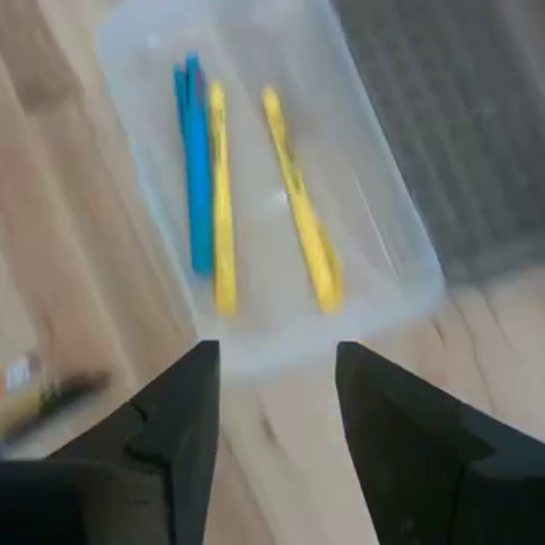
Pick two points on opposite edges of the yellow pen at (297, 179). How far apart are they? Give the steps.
Real span: about 14.1 cm
Endpoints: (271, 88), (335, 309)
Span in pixels = sqrt((335 - 271)^2 + (309 - 88)^2) = 230 px
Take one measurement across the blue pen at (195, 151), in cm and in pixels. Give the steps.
Real span: about 13.3 cm
Endpoints: (187, 58), (207, 275)
Span in pixels = sqrt((207 - 187)^2 + (275 - 58)^2) = 218 px
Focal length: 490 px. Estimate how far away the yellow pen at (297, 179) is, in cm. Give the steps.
Distance = focal length * real span / span in pixels = 490 * 14.1 / 230 = 30.0 cm
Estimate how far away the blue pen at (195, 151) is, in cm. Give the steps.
Distance = focal length * real span / span in pixels = 490 * 13.3 / 218 = 29.9 cm
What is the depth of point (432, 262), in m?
0.300
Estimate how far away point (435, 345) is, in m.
0.295
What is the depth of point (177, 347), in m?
0.290
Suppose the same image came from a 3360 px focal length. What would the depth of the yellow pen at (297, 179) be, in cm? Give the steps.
Distance = focal length * real span / span in pixels = 3360 * 14.1 / 230 = 206.0 cm
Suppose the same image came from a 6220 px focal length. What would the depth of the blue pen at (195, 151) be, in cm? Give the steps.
Distance = focal length * real span / span in pixels = 6220 * 13.3 / 218 = 379.5 cm
